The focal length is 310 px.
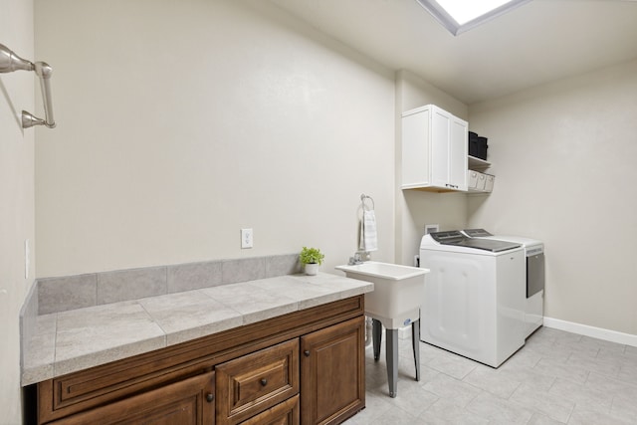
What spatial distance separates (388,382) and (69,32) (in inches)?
102

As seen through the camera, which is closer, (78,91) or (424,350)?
(78,91)

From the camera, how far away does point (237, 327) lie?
126 cm

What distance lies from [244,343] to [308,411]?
557 millimetres

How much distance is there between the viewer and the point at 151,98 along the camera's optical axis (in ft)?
5.08

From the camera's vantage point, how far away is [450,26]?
7.64 feet

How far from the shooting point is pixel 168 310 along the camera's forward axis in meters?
1.32

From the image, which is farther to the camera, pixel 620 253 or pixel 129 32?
pixel 620 253

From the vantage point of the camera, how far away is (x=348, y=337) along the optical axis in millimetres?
1744

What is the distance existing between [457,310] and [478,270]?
409 millimetres

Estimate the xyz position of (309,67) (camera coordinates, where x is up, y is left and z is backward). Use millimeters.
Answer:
(1071, 70, -2260)

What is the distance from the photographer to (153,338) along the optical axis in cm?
103

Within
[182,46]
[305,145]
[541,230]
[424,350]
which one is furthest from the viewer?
[541,230]

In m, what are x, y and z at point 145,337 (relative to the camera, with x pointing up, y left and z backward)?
(-0.42, 0.58, -1.03)

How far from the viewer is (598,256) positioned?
303cm

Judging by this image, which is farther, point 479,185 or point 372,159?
point 479,185

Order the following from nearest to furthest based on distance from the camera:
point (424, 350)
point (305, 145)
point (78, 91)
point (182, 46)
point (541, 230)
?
point (78, 91) → point (182, 46) → point (305, 145) → point (424, 350) → point (541, 230)

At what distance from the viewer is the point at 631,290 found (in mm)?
2861

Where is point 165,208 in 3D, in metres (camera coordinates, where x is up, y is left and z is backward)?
(0.02, 0.79, -1.59)

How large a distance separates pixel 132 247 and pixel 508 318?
2.78m

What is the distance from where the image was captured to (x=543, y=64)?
2.91 metres

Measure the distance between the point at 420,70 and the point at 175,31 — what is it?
226cm

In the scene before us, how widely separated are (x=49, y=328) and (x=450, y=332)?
2.72 metres
